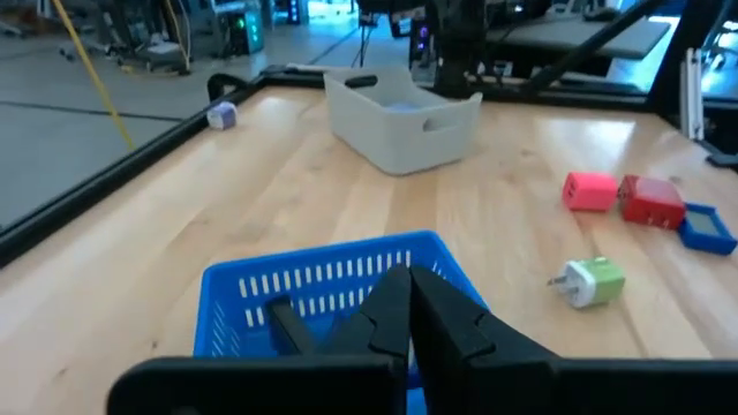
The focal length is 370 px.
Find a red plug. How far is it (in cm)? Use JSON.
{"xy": [590, 188], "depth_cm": 37.8}
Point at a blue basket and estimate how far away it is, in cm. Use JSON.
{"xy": [329, 274], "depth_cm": 25.8}
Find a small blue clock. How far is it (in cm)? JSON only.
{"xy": [703, 231], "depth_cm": 34.1}
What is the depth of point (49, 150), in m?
2.348
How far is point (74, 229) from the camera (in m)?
0.351
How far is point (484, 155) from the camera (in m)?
0.504
